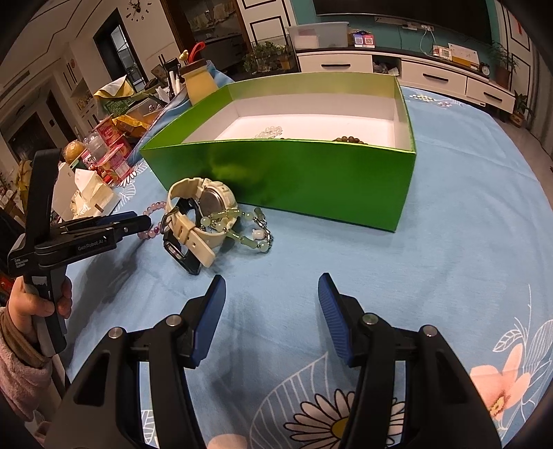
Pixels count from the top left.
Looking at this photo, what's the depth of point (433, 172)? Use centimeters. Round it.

Approximately 18cm

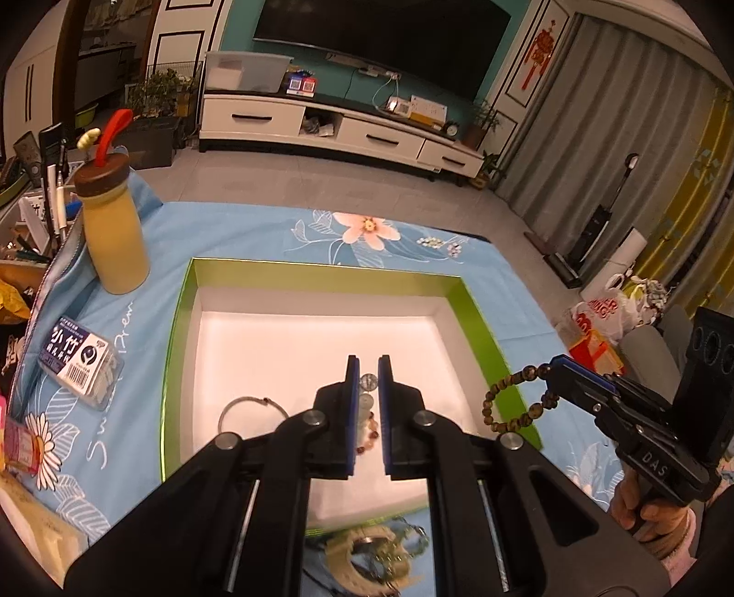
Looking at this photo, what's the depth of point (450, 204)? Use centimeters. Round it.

Approximately 187cm

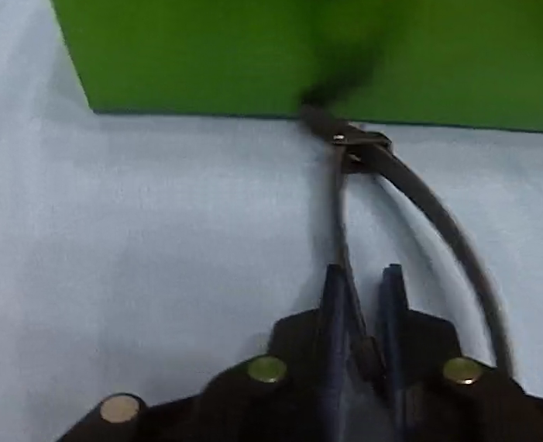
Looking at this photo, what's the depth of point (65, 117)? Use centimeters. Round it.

Approximately 14cm

